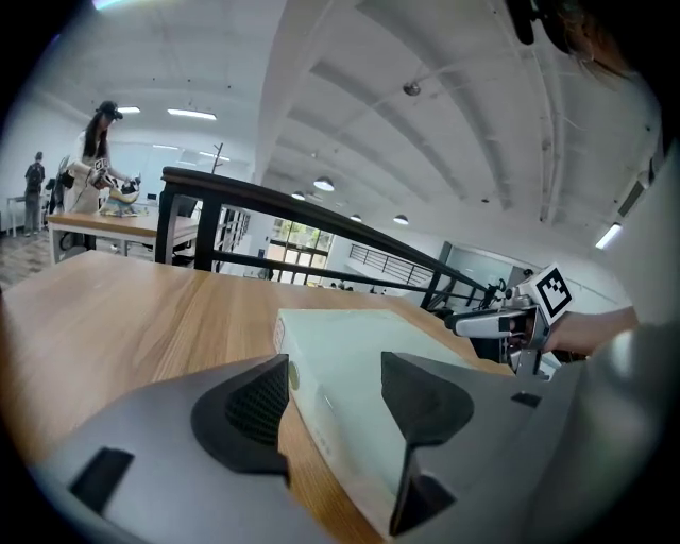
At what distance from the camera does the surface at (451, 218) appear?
16.7 ft
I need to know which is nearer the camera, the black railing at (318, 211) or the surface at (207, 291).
the surface at (207, 291)
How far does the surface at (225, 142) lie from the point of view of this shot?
10.7 ft
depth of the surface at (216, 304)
0.8 ft
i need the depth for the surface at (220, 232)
4.5 ft
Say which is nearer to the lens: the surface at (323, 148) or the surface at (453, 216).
the surface at (323, 148)
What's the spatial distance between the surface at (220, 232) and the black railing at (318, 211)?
4.6 ft
